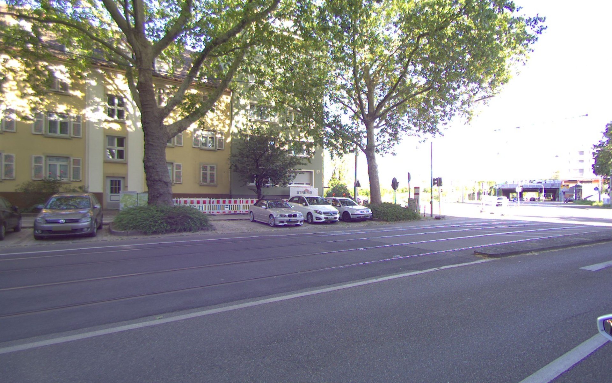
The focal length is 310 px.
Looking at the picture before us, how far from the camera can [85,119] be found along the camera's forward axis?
22.3 metres

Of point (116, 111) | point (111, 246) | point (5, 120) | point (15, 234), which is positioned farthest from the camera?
point (116, 111)

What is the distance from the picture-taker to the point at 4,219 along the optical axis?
11.2 m

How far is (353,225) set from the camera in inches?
619

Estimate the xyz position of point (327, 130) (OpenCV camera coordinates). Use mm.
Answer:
(1203, -3838, 19922)

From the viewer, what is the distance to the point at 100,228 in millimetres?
13236

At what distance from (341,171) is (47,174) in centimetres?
5386

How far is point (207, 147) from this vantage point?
2699 cm

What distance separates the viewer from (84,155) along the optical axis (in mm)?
22293

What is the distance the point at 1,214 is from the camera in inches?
430

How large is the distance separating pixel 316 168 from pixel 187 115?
18193 millimetres

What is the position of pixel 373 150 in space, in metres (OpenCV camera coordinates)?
(4.73, -3.05, 22.92)

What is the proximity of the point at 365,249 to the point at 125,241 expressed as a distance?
7311 millimetres

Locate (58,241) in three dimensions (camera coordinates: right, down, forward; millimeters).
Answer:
(-7910, 1454, 9925)

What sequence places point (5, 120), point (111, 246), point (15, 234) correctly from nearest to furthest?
1. point (111, 246)
2. point (15, 234)
3. point (5, 120)

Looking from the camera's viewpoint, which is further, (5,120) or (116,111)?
(116,111)

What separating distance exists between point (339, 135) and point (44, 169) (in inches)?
796

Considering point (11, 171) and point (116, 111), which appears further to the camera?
point (116, 111)

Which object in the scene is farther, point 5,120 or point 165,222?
point 5,120

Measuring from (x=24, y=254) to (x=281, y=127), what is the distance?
21.4 m

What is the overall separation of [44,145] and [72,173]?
231 centimetres

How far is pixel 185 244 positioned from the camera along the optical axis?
29.2 feet

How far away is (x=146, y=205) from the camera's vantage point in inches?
541
